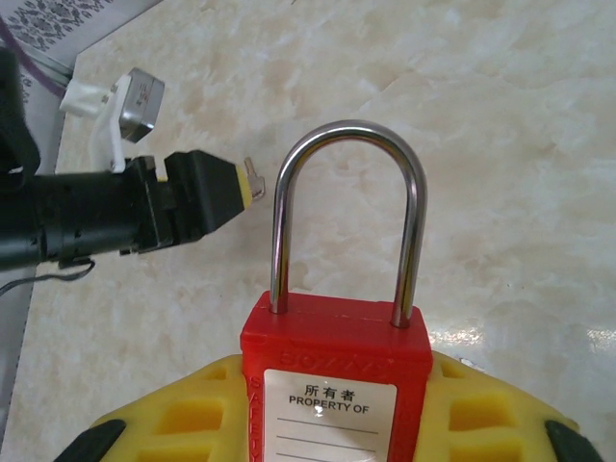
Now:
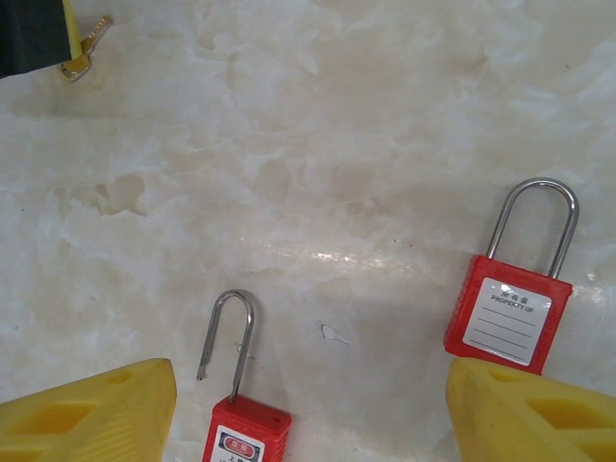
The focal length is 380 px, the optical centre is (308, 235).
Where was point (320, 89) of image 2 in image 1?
[430, 184]
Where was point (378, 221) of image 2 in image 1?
[492, 272]
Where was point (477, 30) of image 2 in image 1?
[542, 126]
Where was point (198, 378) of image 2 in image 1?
hidden
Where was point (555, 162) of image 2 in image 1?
out of view
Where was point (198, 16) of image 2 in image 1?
[335, 150]
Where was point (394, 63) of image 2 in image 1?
[483, 158]
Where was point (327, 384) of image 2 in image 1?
hidden
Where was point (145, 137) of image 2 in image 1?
[306, 234]
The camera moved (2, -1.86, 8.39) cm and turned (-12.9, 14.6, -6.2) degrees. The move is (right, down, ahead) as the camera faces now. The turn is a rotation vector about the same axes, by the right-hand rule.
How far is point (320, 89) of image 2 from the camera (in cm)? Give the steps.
Same point in image 1: (430, 184)
Lens distortion: small
Without the rotation = (430, 184) rotated by (12.9, -14.6, 6.2) degrees = (342, 106)
Disparity in x = 342 - 320 = 22 px
Pixels from centre = 342 - 308 = 34 px
Depth = (focal length * move right - pixels from centre * move ahead) / disparity = (380 * 2 - 34 * 8.39) / 22 = (760 - 285.26) / 22 = 474.74 / 22 = 21.6 cm
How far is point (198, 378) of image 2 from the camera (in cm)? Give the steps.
Same point in image 1: hidden, so can't triangulate
Depth by eye: about 22.0 cm
